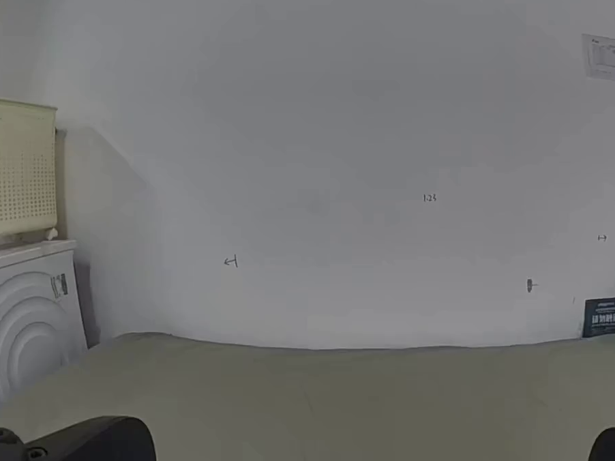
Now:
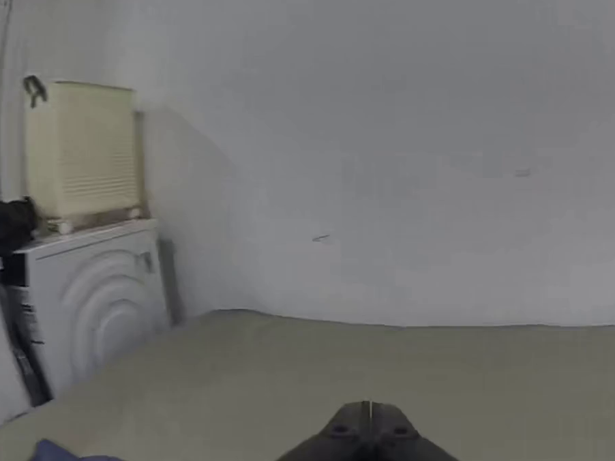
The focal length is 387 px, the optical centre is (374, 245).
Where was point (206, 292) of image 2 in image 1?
[120, 314]
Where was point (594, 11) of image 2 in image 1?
[508, 39]
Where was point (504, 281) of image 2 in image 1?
[411, 304]
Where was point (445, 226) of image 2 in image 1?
[351, 251]
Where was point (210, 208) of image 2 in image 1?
[125, 230]
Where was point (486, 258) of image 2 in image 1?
[392, 281]
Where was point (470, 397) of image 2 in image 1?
[368, 420]
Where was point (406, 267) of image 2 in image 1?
[313, 291]
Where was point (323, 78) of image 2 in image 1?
[236, 103]
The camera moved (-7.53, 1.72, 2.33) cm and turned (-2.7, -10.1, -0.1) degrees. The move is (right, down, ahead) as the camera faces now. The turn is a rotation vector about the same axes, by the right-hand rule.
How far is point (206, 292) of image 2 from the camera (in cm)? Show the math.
In image 1: (120, 314)
Lens distortion: too large to triangulate
Estimated depth ≈ 137.8 cm
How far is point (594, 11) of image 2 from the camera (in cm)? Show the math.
In image 1: (508, 39)
Lens distortion: too large to triangulate
Estimated depth ≈ 95.4 cm
